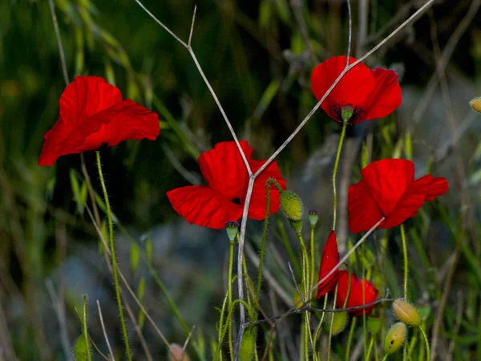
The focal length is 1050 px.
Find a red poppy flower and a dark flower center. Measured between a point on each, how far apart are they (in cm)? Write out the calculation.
Red poppy flower: pixel (94, 119), depth ≈ 52.0 cm
Dark flower center: pixel (353, 116), depth ≈ 55.7 cm
Difference across the image ≈ 13.2 cm
Depth difference = 55.7 - 52.0 = 3.7 cm
Straight-line distance = sqrt(difference across the image^2 + depth difference^2) = sqrt(13.2^2 + 3.7^2) = 13.7 cm
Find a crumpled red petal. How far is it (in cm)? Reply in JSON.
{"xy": [204, 206], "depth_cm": 52.9}
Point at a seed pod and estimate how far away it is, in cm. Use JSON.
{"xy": [395, 338], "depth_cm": 50.6}
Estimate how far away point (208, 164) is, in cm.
54.3
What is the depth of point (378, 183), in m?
0.54
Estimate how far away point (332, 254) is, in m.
0.51
